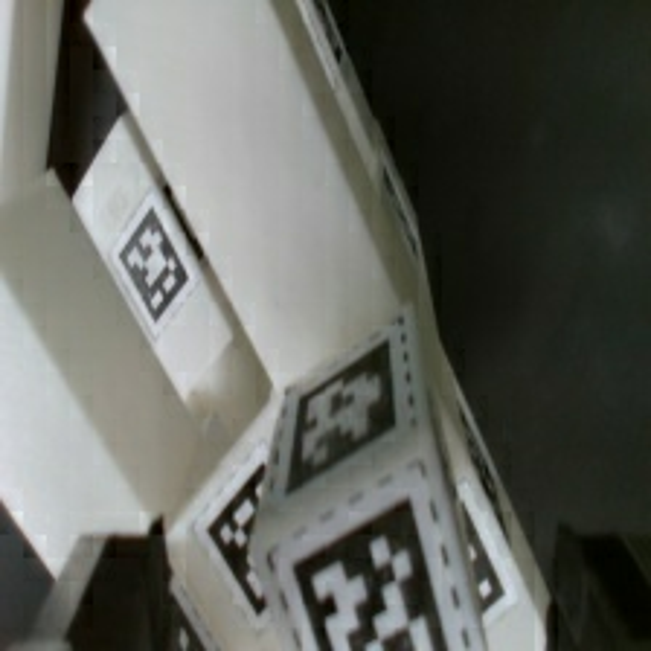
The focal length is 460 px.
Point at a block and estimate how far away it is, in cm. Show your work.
Location: (358, 542)
Edge pixels: (258, 520), (445, 479)
Apparent size = √((445 − 258)² + (520 − 479)²) = 191 px
Physical size ≈ 2.8 cm
Distance = focal length × physical size ÷ apparent size = 460 × 2.8 ÷ 191 = 6.7 cm
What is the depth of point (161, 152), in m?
0.088
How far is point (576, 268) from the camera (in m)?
0.202
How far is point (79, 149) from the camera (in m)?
0.190
